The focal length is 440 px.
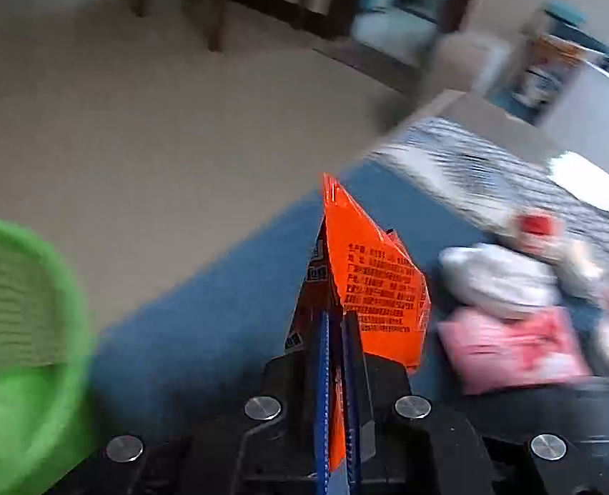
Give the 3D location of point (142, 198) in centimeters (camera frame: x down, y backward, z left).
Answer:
(-14.7, -130.9, 50.8)

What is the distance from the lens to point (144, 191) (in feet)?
4.38

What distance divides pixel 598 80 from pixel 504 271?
4.489 feet

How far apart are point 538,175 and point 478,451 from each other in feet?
1.76

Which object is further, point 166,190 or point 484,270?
point 166,190

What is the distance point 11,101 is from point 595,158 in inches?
88.35

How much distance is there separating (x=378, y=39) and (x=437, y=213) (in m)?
2.76

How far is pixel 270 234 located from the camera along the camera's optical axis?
0.36 metres

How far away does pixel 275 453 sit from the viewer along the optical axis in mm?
72

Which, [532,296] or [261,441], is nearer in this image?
[261,441]

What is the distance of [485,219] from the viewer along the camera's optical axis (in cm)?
42.6

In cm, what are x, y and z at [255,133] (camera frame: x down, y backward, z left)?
(-43.9, -166.7, 19.3)

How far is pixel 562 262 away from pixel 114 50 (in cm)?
228.6

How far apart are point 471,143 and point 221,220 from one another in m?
0.91

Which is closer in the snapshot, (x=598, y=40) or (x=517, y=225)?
(x=517, y=225)

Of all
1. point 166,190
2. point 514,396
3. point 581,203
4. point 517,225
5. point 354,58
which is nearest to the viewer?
point 514,396

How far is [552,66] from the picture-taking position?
154.4cm

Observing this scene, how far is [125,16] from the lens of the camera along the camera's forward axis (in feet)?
7.66

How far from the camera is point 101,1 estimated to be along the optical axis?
2481 mm

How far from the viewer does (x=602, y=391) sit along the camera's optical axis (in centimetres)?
28.2

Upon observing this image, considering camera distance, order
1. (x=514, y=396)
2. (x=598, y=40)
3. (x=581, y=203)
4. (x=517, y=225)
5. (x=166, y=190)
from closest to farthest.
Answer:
(x=514, y=396) < (x=517, y=225) < (x=581, y=203) < (x=166, y=190) < (x=598, y=40)

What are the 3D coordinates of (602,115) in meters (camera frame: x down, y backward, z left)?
(-0.417, -1.154, -0.976)

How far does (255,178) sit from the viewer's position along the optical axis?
4.842ft
